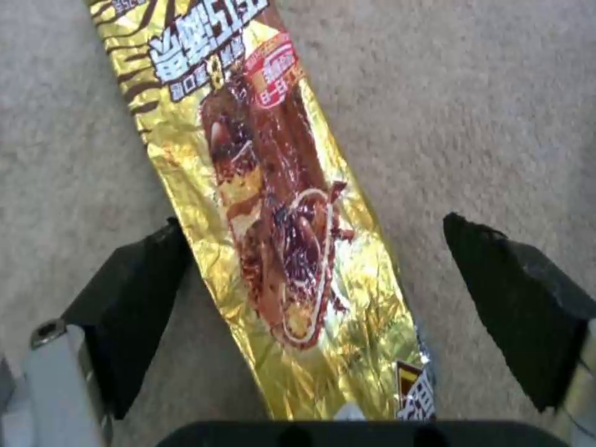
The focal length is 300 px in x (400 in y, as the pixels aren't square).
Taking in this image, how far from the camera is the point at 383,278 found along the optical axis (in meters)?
0.111

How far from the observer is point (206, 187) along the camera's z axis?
4.35 inches

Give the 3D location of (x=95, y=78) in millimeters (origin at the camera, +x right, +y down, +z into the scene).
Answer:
(-82, -44, 121)

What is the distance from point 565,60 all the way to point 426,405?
178mm

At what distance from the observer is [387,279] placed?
111 mm

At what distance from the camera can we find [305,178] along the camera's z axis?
0.376 feet

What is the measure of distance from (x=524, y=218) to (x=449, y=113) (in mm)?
51

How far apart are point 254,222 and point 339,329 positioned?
0.042 m

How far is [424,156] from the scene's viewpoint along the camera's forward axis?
0.478 ft

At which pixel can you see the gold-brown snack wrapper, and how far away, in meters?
[267,212], 0.111 meters

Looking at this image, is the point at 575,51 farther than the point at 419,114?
Yes

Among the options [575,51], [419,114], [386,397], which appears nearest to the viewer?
[386,397]

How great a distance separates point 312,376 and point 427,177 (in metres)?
0.089

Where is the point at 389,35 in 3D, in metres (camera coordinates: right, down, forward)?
(0.045, -0.072, 0.152)

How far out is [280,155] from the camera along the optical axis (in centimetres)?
11.4

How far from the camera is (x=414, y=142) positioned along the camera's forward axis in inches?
5.78

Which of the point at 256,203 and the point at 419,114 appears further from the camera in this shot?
the point at 419,114

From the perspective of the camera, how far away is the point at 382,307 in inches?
4.30
